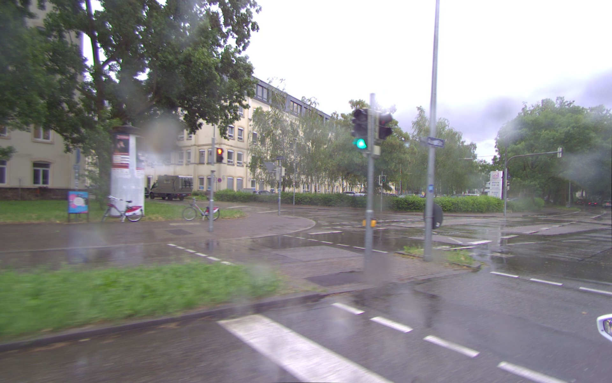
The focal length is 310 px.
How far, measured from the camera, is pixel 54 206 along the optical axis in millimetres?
17476

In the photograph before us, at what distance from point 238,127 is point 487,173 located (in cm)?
3686

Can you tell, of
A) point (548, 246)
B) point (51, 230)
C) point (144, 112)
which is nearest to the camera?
point (548, 246)

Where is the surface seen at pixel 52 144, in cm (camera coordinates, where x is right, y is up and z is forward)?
(-2276, 417, 2789)

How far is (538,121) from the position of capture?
40462mm

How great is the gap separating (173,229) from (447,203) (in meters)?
24.3

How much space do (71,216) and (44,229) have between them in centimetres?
280

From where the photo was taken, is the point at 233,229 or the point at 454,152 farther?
the point at 454,152

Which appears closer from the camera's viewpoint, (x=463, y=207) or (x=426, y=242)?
(x=426, y=242)

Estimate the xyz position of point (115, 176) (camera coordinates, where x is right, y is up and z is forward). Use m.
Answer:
(-8.64, 0.72, 14.07)

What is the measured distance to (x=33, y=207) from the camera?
53.9 ft

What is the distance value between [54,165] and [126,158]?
20.1 m

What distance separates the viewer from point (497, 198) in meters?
32.6

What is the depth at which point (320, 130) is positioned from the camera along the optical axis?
45887 mm

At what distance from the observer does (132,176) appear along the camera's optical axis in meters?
14.3

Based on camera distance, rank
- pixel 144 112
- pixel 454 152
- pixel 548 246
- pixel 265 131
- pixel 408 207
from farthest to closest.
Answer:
1. pixel 454 152
2. pixel 265 131
3. pixel 408 207
4. pixel 144 112
5. pixel 548 246

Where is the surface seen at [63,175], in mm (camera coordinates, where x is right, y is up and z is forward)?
(-22375, 1629, 28721)

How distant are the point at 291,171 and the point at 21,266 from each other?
25917 millimetres

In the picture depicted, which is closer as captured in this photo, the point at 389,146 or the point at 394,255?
the point at 394,255

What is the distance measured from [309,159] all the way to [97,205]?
873 inches

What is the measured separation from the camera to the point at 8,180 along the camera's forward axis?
25.4 m

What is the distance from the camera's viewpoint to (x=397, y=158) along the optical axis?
95.6 ft

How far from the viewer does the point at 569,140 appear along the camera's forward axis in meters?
37.2
